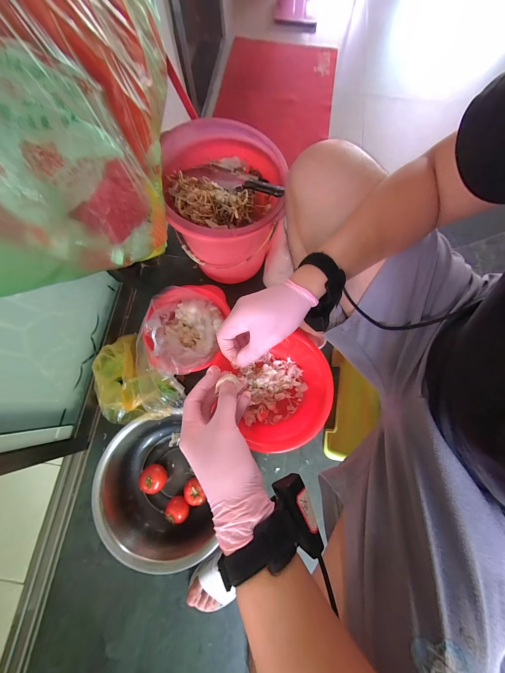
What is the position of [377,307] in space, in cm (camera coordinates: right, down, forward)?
(22.2, -5.1, 42.6)

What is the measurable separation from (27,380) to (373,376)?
29.09 inches

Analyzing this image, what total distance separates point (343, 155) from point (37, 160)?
15.76 inches

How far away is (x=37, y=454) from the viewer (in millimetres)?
573

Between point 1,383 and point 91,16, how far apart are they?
601 millimetres

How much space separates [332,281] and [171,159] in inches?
24.77

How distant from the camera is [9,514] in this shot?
2.539ft

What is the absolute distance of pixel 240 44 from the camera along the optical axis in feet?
3.939

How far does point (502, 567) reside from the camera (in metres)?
0.259

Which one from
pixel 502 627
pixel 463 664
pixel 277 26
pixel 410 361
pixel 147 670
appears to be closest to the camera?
pixel 463 664

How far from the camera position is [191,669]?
0.618 m

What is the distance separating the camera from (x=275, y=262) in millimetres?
776

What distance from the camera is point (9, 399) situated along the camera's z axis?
509mm

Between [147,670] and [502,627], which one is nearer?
[502,627]

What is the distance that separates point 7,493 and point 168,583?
2.025 ft

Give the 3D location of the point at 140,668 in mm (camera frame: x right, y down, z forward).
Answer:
(-283, 844, 610)

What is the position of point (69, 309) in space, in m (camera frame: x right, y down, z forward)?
(-0.484, -0.073, 0.635)

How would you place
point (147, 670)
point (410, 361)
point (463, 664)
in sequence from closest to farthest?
point (463, 664) → point (410, 361) → point (147, 670)

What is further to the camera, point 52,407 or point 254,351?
point 52,407

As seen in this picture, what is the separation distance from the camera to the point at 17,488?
2.650 feet

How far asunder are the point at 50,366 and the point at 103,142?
536mm

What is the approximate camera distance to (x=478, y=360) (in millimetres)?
254

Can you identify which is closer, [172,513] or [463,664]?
[463,664]
